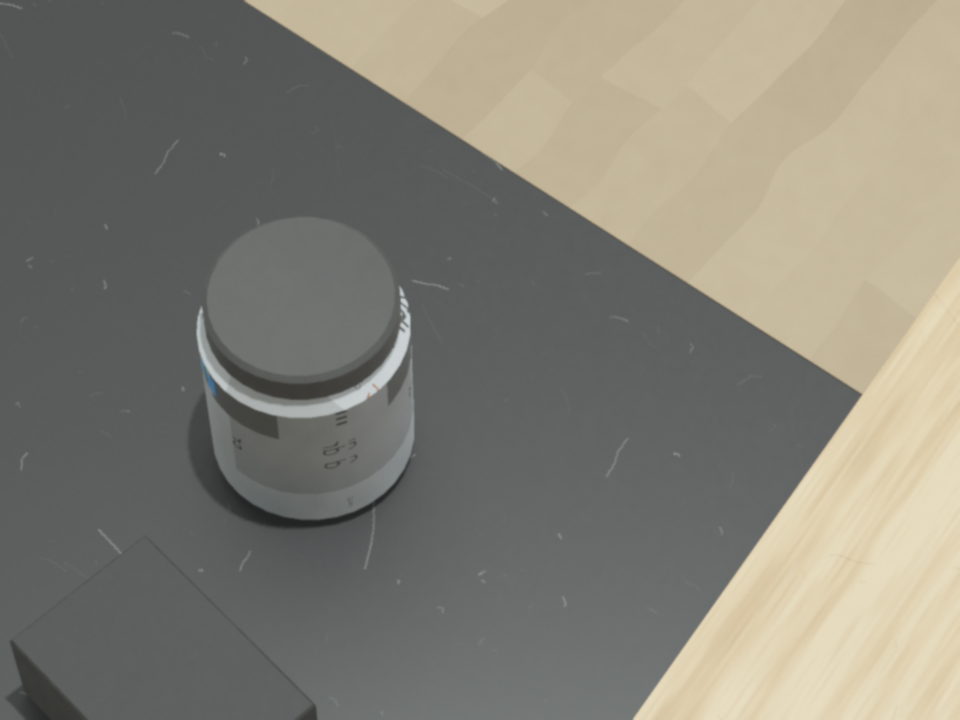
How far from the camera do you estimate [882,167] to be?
85.21 inches

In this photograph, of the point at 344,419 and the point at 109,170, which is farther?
the point at 109,170

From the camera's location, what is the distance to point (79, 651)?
1.070 m

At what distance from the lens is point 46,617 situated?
107.7cm

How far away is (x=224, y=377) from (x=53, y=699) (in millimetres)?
128

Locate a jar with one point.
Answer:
[307, 368]

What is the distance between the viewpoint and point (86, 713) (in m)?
1.057

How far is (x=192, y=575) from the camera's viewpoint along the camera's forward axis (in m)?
1.133

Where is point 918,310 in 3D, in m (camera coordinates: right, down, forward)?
(0.302, -0.034, 2.101)

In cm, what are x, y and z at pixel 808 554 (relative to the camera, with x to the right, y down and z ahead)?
(12.2, 7.2, 113.7)

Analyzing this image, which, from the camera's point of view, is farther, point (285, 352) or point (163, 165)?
point (163, 165)

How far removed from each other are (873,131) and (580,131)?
8.24 inches

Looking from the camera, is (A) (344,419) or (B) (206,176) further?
(B) (206,176)

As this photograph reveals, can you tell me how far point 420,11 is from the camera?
223.9 centimetres

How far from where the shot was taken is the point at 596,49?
2220 millimetres

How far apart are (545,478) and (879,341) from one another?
3.171 ft

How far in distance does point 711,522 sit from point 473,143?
41.63 inches

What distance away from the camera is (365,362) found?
42.01 inches
